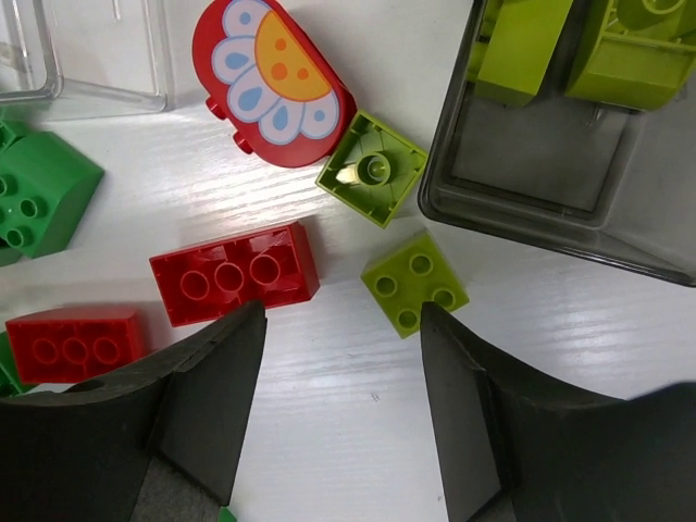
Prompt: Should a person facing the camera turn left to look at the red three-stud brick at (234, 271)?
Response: No

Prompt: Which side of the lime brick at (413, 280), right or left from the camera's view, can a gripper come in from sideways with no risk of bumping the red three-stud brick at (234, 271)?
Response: Right

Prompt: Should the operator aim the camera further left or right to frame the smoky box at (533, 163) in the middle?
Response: Right

